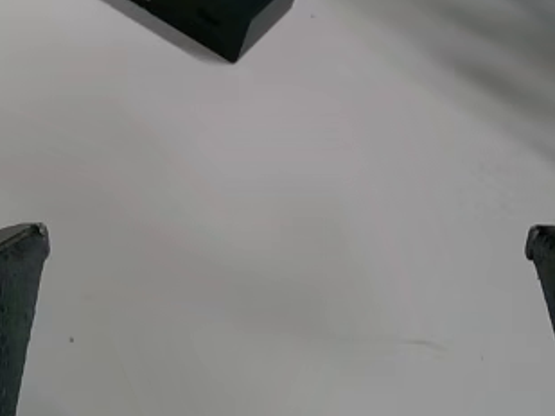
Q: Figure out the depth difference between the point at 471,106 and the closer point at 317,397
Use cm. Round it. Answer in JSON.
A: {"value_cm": 10}
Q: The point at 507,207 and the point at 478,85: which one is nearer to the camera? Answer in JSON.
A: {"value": "point at 507,207"}
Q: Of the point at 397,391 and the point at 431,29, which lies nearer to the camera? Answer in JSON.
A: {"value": "point at 397,391"}
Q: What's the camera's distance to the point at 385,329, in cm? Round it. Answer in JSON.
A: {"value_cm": 16}
